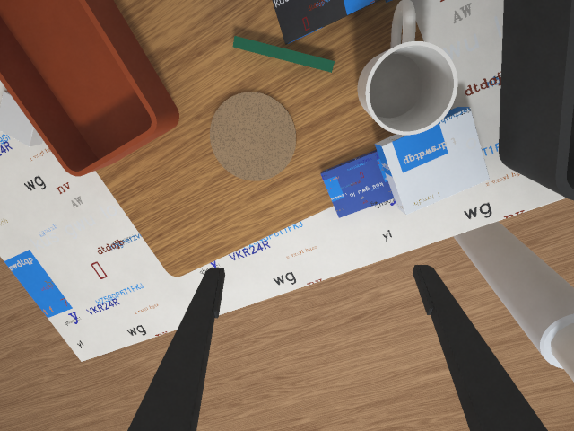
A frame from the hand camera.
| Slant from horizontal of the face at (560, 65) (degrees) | 89 |
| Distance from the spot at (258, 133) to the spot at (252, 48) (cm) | 9 |
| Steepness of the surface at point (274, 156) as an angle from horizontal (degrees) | 0 |
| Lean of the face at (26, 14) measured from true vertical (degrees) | 90 |
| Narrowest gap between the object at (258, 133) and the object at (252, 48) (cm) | 4 |
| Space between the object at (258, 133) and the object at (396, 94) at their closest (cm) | 8 |
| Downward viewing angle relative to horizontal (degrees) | 68 |
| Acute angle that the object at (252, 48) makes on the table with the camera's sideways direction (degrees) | 13 |
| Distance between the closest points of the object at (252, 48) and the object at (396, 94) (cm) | 3 |
